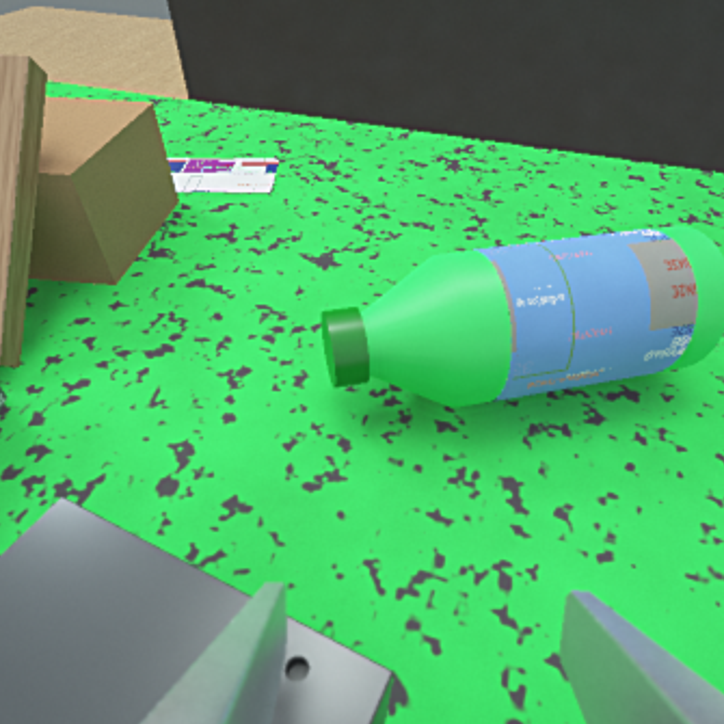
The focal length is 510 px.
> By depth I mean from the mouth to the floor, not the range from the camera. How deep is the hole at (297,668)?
0.2 inches
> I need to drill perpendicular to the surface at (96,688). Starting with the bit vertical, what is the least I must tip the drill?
0°
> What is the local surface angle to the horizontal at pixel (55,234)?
90°
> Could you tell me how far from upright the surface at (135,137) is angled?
1°
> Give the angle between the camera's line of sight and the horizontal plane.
43°
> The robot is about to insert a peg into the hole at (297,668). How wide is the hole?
0.2 inches
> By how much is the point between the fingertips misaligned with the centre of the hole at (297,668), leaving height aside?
1.0 inches
